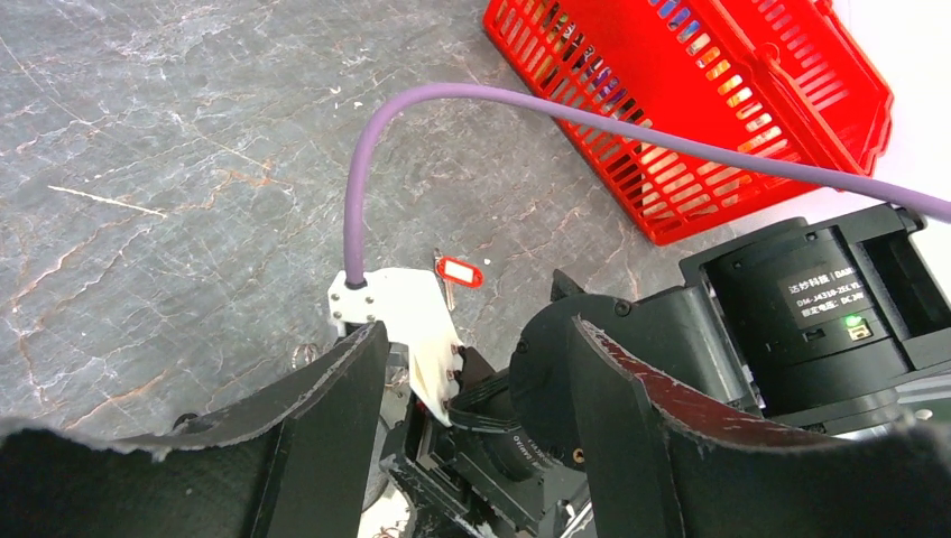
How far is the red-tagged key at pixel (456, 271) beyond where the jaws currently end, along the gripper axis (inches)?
8.4
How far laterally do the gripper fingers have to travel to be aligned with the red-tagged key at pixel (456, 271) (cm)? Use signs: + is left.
+2.2
